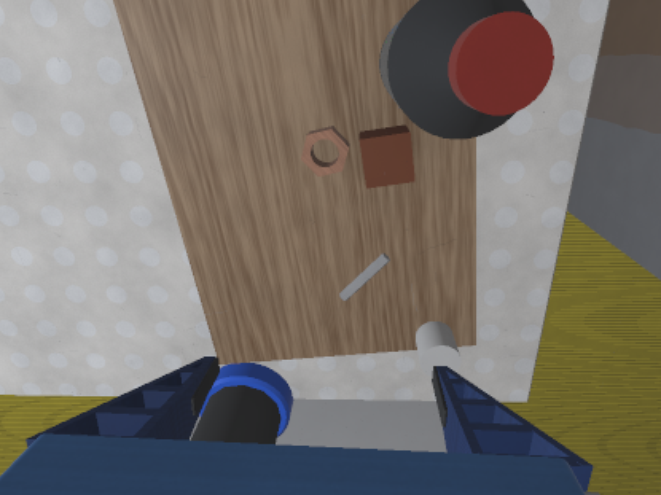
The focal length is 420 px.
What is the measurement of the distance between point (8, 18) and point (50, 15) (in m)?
0.03

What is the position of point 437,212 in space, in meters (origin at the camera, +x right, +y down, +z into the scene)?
(0.088, -0.029, 0.338)

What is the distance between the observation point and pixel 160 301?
0.40 m

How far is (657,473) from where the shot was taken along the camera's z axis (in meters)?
1.46

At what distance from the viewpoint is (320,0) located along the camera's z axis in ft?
0.92

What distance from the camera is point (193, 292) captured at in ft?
1.28

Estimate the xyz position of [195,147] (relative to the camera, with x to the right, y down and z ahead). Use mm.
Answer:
(-105, -79, 330)

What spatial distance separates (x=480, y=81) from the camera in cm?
12.8

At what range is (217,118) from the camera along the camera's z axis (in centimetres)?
32.0

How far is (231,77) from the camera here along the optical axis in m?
0.31

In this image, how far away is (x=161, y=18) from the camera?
0.964 feet

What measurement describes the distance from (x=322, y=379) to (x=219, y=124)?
0.26m

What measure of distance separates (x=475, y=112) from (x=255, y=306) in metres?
0.28
